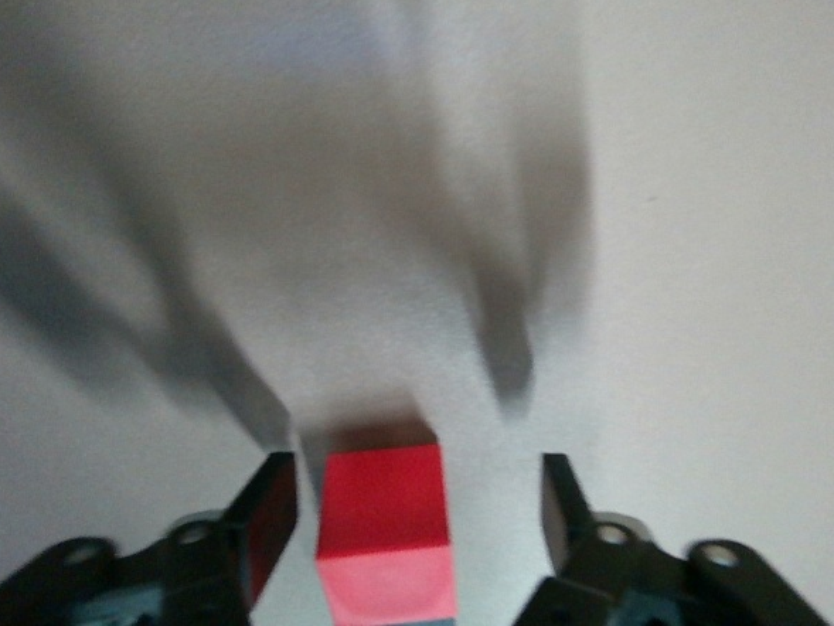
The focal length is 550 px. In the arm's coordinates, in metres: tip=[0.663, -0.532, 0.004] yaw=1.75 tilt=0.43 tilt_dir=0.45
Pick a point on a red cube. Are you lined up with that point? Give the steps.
Red cube: pixel (383, 531)
Spot straight below the gripper: (418, 499)
Gap right in the picture ≈ -0.010 m
Gap up in the picture ≈ 0.011 m (as if seen from straight overhead; perspective puts the point's pixel below the landing spot)
Picture right, in the arm's axes = (cos(yaw), sin(yaw)) = (cos(1.75), sin(1.75)) = (-0.178, 0.984)
Picture up, in the arm's axes = (-sin(yaw), cos(yaw)) = (-0.984, -0.178)
Move = gap right × picture right + gap up × picture up = -0.010 × (-0.178, 0.984) + 0.011 × (-0.984, -0.178) = (-0.009, -0.012) m
Target = tip + move = (0.663, -0.532) + (-0.009, -0.012) = (0.654, -0.544) m
Distance to move = √((-0.009)² + (-0.012)²) = 0.015 m
Lined up (within 0.02 m)? 0.015 < 0.02, so yes
